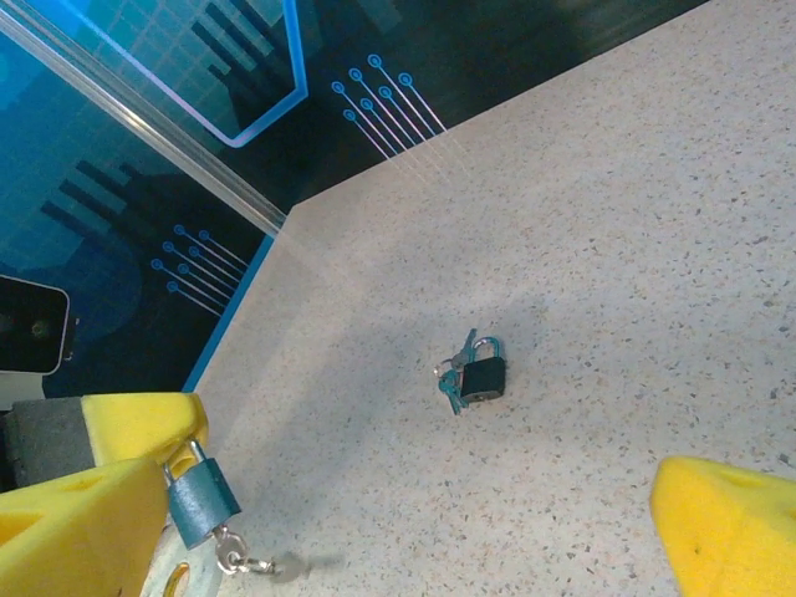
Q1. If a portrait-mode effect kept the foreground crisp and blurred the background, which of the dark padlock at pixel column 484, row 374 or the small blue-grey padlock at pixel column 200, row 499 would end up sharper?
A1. the small blue-grey padlock

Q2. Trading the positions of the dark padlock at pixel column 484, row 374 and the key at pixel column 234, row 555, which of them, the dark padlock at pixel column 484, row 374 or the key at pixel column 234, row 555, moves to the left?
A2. the dark padlock

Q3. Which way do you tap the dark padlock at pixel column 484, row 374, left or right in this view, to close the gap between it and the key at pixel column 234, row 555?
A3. left

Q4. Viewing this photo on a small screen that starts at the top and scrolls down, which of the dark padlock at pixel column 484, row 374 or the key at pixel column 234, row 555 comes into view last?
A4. the key

